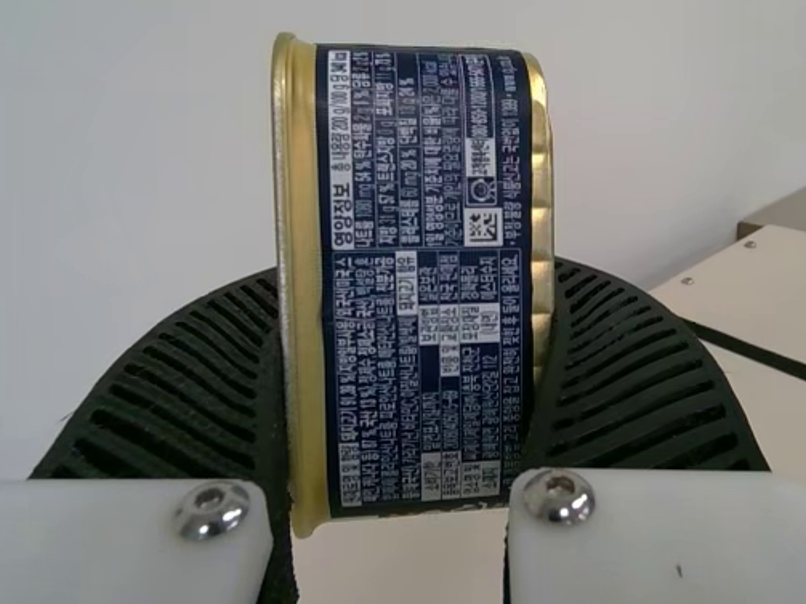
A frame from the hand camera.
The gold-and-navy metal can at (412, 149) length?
7.8cm.
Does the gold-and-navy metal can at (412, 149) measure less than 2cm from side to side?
No.
